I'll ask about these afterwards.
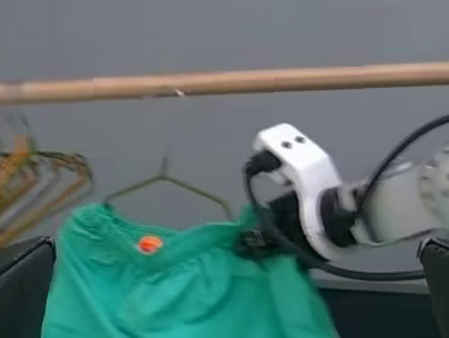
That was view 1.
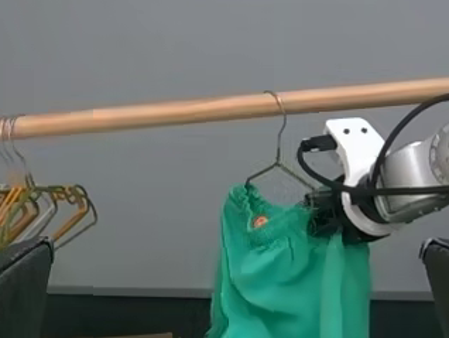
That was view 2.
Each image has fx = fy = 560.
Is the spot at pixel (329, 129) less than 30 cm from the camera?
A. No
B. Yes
A. No
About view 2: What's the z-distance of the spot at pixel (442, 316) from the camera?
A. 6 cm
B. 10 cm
B. 10 cm
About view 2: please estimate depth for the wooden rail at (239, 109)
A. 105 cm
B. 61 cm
B. 61 cm
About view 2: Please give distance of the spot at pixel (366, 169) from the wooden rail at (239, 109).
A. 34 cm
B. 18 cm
B. 18 cm
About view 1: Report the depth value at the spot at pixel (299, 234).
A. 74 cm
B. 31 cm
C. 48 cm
C. 48 cm
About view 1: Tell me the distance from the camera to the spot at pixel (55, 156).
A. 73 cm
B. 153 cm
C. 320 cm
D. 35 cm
A. 73 cm
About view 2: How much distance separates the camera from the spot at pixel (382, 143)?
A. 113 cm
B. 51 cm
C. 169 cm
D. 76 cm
B. 51 cm
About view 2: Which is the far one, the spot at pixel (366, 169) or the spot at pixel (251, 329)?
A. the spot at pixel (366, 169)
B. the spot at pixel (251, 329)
B. the spot at pixel (251, 329)
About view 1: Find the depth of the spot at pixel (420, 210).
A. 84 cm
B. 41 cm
B. 41 cm
